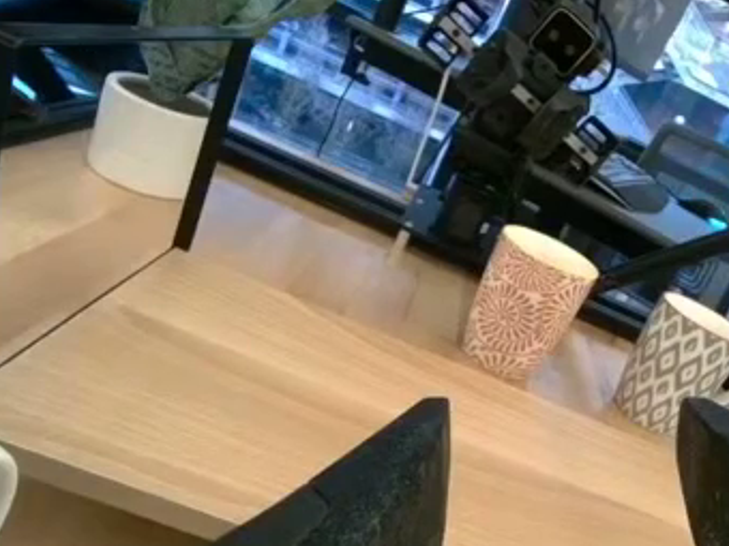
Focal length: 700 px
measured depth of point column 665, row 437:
56 centimeters
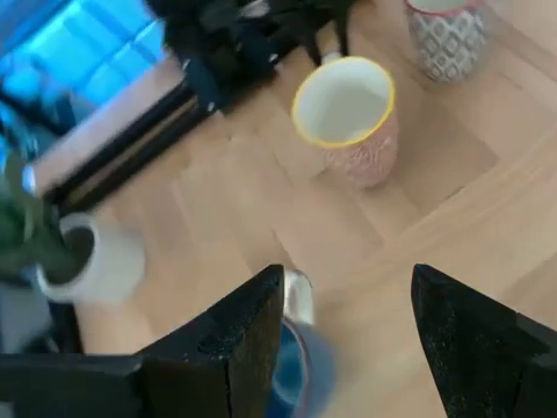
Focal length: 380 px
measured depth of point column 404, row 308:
30 centimeters
